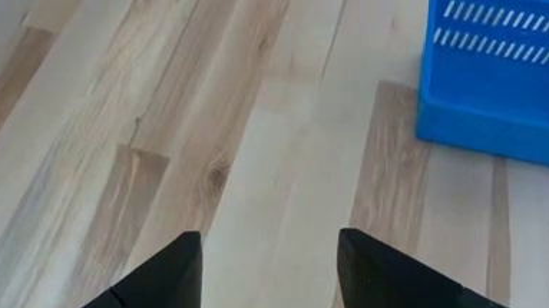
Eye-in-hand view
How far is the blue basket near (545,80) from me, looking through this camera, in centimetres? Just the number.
39.3
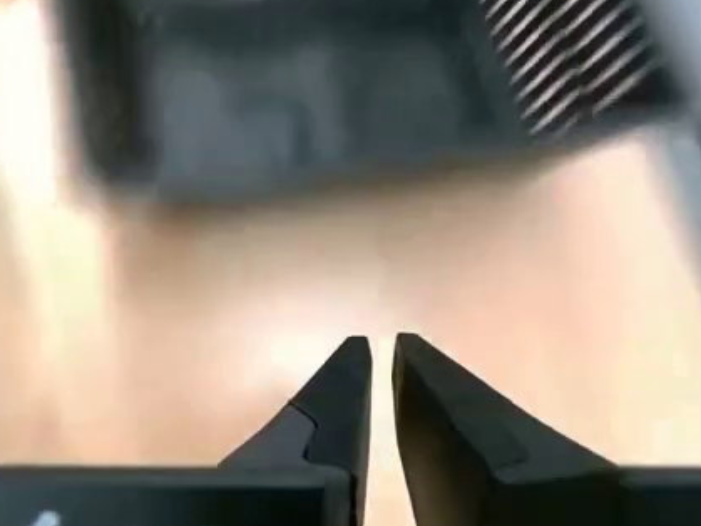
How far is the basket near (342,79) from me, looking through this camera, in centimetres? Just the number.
35.3
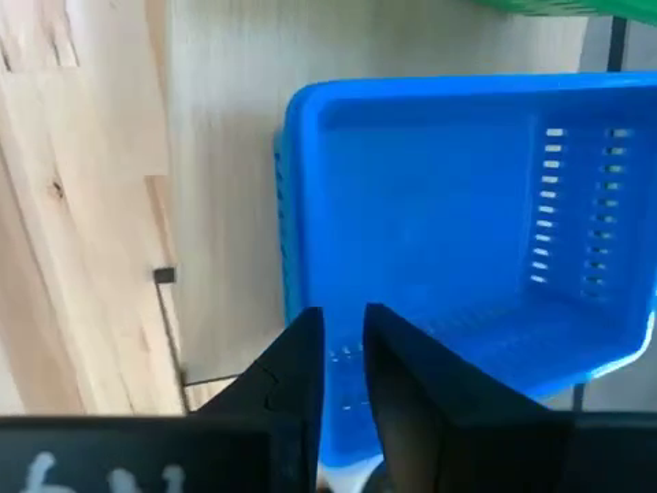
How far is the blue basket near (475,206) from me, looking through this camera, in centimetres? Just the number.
21.9
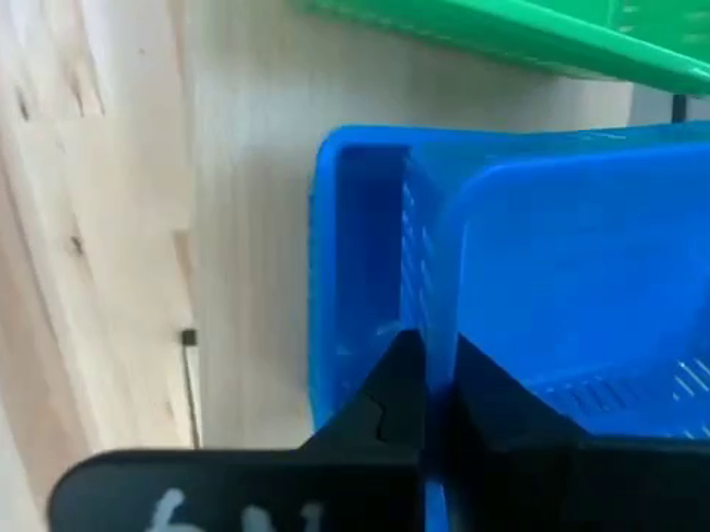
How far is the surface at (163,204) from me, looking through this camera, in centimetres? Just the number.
29.5
